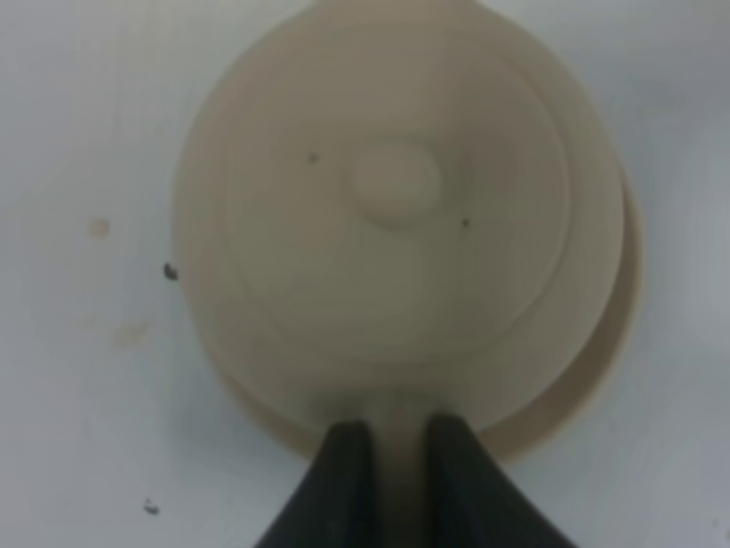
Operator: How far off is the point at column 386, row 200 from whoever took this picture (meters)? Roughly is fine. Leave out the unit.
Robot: 0.14
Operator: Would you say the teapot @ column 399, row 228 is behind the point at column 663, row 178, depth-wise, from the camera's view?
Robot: no
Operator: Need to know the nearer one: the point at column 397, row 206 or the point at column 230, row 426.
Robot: point at column 397, row 206
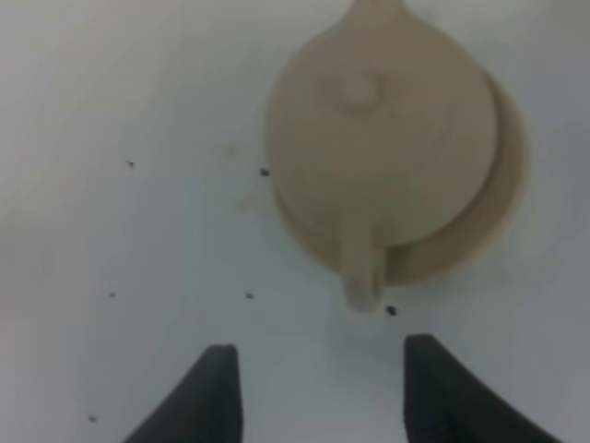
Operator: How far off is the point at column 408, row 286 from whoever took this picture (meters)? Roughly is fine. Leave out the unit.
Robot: 0.24
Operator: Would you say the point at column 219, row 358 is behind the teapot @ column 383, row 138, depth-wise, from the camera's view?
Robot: no
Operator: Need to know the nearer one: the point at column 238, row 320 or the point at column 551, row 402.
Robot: point at column 551, row 402
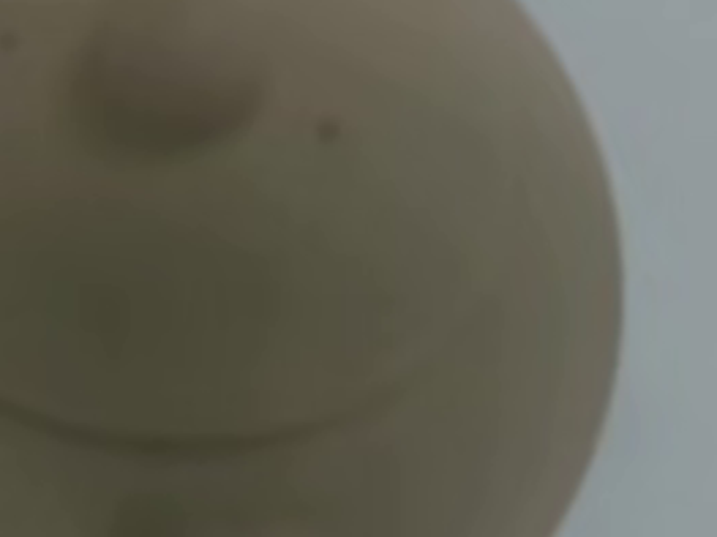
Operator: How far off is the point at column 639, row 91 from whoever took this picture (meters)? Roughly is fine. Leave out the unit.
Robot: 0.37
